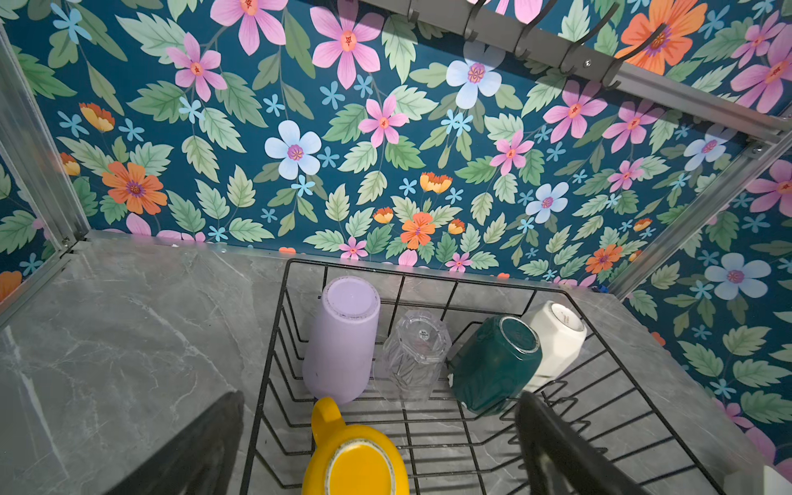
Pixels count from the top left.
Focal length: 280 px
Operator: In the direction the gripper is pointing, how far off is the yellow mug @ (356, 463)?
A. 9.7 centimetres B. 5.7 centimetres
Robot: B
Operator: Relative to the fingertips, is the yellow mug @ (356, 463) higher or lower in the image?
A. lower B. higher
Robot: A
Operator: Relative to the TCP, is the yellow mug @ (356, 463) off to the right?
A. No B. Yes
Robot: A
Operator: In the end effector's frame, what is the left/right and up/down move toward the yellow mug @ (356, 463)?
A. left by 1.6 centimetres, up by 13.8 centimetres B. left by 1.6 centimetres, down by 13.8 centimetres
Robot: B
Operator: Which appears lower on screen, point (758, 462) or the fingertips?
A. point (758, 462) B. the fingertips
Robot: A
